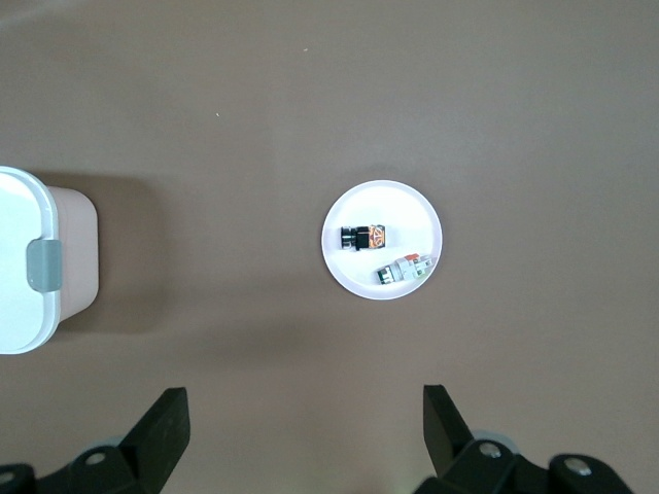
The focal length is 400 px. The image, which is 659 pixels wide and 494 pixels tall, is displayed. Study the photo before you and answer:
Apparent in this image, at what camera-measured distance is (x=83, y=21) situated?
0.607 metres

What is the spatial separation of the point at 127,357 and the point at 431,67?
676 mm

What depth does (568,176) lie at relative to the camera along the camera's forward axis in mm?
612

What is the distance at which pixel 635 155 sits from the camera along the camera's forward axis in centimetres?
60.6

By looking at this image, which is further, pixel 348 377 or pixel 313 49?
pixel 348 377

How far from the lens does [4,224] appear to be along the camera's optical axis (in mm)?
482

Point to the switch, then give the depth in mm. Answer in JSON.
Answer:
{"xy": [363, 237], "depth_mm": 607}

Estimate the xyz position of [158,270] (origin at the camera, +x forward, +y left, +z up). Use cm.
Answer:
(64.4, 28.2, -3.5)

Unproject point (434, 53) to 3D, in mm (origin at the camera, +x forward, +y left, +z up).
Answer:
(598, -154, 296)

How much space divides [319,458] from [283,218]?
1.340 ft

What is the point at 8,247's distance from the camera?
0.484 m

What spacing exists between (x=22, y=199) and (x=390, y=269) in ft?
1.619

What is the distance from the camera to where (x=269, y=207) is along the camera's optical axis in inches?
24.76

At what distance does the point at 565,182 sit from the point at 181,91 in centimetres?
61.2

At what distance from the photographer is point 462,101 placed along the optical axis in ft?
1.984

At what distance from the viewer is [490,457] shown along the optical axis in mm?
100
